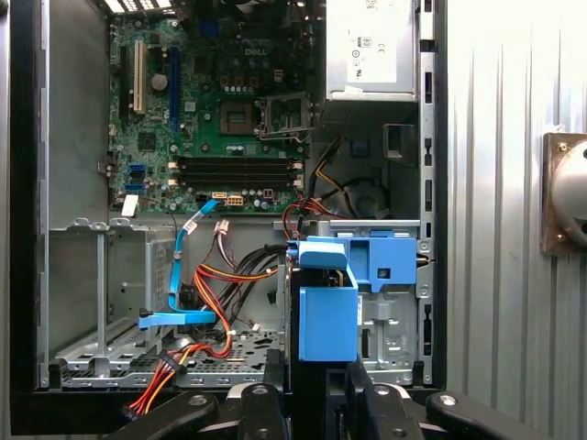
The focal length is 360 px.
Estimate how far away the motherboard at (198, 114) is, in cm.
44.6
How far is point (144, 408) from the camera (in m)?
0.283
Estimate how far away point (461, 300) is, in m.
0.480
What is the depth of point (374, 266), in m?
0.301
